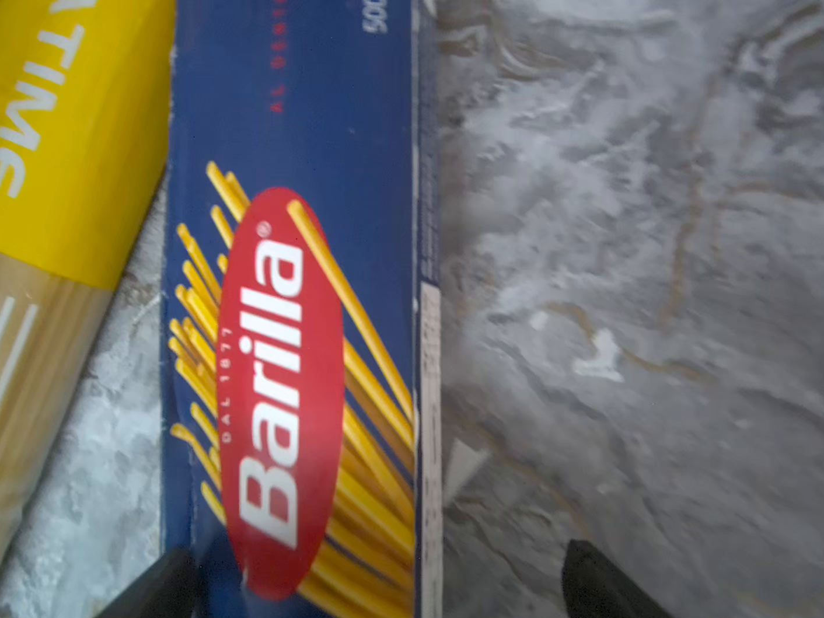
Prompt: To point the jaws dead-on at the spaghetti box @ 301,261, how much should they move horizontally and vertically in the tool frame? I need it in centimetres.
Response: Left 1.5 centimetres, up 6.3 centimetres

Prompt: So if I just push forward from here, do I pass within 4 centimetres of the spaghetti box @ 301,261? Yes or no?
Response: No

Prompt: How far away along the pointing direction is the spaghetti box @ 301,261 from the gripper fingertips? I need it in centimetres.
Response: ~2.5 centimetres

